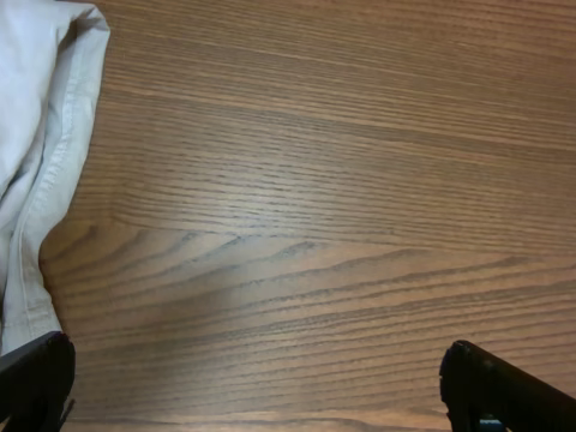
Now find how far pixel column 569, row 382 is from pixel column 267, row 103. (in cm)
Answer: approx. 34.2 centimetres
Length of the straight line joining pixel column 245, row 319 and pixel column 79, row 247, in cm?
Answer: approx. 11.8 centimetres
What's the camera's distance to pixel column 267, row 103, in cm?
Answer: approx. 28.1 centimetres
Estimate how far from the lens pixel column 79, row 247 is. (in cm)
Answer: approx. 23.8 centimetres
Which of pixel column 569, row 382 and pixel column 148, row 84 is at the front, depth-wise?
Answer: pixel column 148, row 84
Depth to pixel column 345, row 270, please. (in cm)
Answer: approx. 29.0 centimetres
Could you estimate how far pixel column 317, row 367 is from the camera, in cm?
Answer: approx. 27.9 centimetres
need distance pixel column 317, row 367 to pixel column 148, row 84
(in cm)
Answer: approx. 23.0 centimetres
